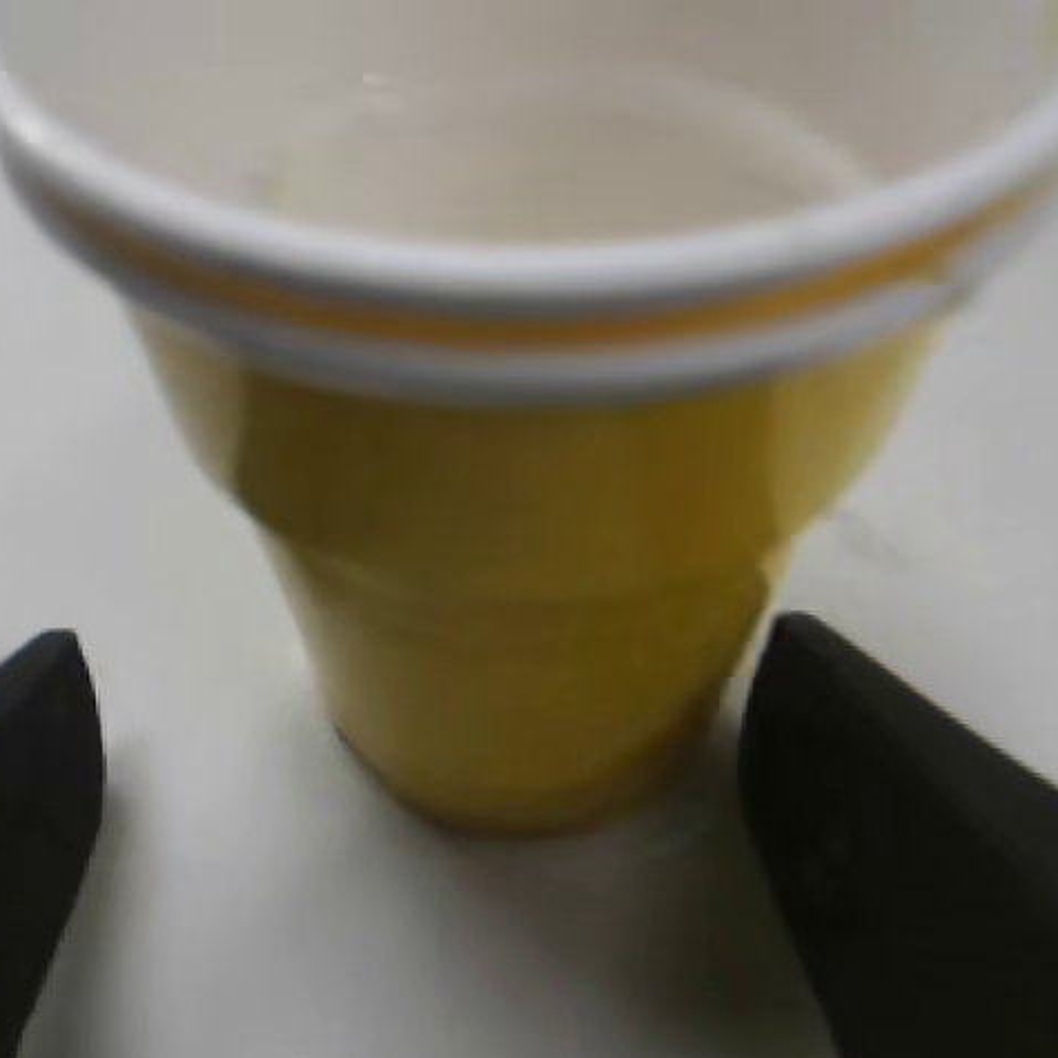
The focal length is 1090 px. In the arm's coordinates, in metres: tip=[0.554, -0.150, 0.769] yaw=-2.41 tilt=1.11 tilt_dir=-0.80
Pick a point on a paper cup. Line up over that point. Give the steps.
Paper cup: pixel (502, 446)
Spot straight below the gripper: (430, 733)
Offset right in the picture: about 0.009 m
Offset up in the picture: about -0.017 m (as if seen from straight overhead; perspective puts the point's pixel above the landing spot)
Picture right, in the arm's axes = (cos(yaw), sin(yaw)) = (cos(-2.41), sin(-2.41)) = (-0.744, -0.668)
Picture up, in the arm's axes = (-sin(yaw), cos(yaw)) = (0.668, -0.744)
Move = offset right * picture right + offset up * picture up = 0.009 * (-0.744, -0.668) + (-0.017) * (0.668, -0.744) = (-0.018, 0.007) m
New position = tip + move = (0.554, -0.150) + (-0.018, 0.007) = (0.536, -0.143) m
Distance to move = sqrt((-0.018)^2 + 0.007^2) = 0.019 m
Already lined up (within 0.02 m)? 0.019 < 0.02, so yes
